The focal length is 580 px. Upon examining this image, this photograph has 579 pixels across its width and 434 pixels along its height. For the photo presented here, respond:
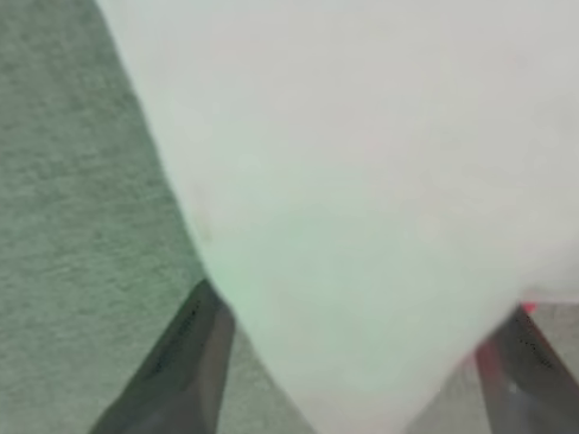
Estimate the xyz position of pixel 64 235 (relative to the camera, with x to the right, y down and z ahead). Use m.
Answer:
(-0.041, 0.003, 0.113)

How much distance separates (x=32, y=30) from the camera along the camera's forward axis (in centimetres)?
9.3

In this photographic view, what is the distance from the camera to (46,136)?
102 millimetres

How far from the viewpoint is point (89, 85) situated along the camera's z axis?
9.7 cm

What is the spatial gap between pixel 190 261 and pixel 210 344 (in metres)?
0.027

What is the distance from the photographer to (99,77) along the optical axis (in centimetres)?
9.6

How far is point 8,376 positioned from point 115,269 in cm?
3.9

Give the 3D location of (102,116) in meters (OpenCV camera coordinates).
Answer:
(-0.030, -0.017, 0.100)

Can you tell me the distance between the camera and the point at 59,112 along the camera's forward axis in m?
0.100

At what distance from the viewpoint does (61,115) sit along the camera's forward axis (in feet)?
0.329

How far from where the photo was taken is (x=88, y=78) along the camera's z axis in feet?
0.317

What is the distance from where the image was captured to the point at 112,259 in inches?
4.53

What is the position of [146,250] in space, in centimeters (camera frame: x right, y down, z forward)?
(-2.6, 0.6, 11.4)

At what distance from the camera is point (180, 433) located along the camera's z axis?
7.9cm
